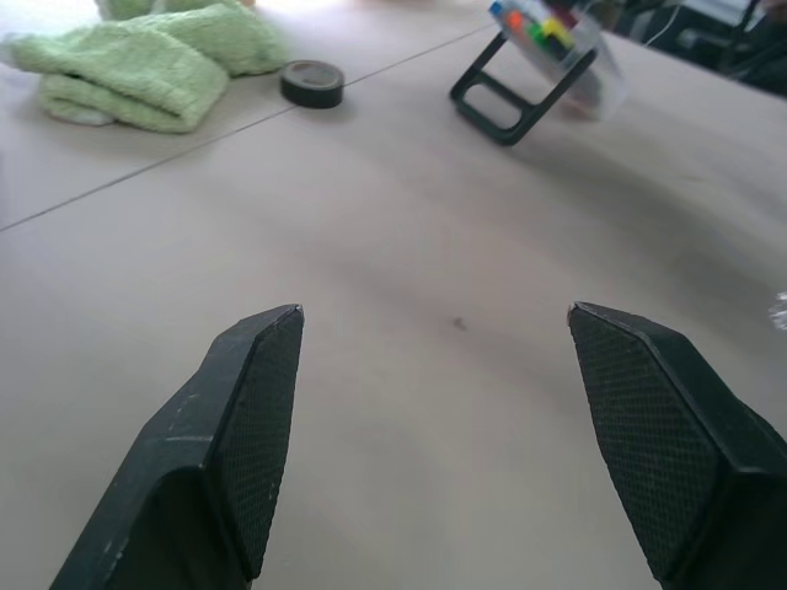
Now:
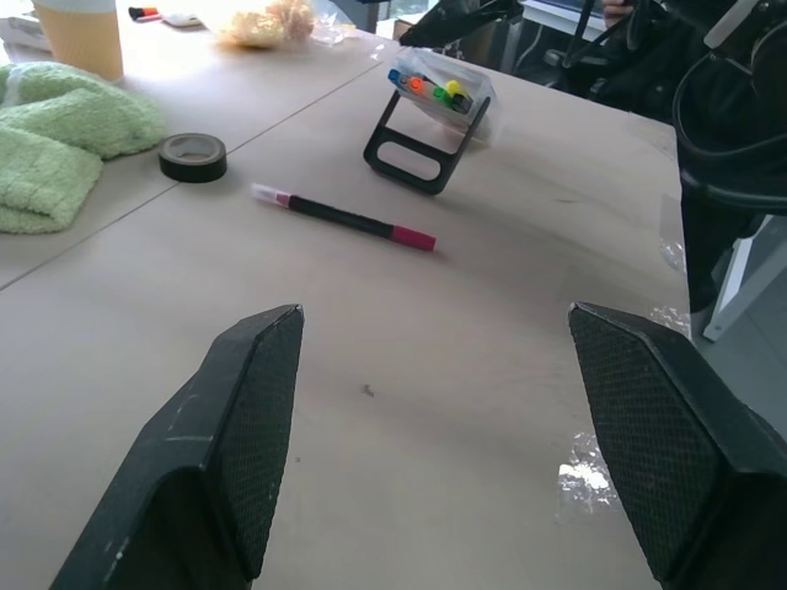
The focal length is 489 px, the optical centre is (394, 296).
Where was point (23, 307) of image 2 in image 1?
[148, 194]
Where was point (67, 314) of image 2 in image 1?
[184, 206]
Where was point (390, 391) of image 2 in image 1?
[481, 329]
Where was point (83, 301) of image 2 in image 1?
[199, 197]
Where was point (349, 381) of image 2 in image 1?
[441, 312]
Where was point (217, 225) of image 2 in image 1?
[328, 149]
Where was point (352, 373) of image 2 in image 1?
[444, 304]
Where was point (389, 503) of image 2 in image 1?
[467, 432]
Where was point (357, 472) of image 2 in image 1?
[438, 397]
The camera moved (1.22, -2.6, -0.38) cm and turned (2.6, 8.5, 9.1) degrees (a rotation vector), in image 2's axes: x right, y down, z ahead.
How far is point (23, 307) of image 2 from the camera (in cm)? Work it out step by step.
In image 1: (148, 194)
Lens distortion: small
Corrected for the turn = (148, 194) rotated by (-2.6, -8.5, -9.1) degrees = (38, 258)
Disparity in y = 258 − 307 = -49 px
Pixels from centre = 258 − 296 = -38 px
Depth = (focal length × move down − pixels from centre × move ahead) / disparity = (489 × (-2.6) − (-38) × (-0.38)) / (-49) = (-1271.4 − 14.44) / (-49) = -1285.84 / (-49) = 26.2 cm
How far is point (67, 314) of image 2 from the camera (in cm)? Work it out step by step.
In image 1: (184, 206)
Lens distortion: small
Corrected for the turn = (184, 206) rotated by (-2.6, -8.5, -9.1) degrees = (82, 265)
Disparity in y = 265 − 314 = -49 px
Pixels from centre = 265 − 296 = -31 px
Depth = (focal length × move down − pixels from centre × move ahead) / disparity = (489 × (-2.6) − (-31) × (-0.38)) / (-49) = (-1271.4 − 11.78) / (-49) = -1283.18 / (-49) = 26.2 cm
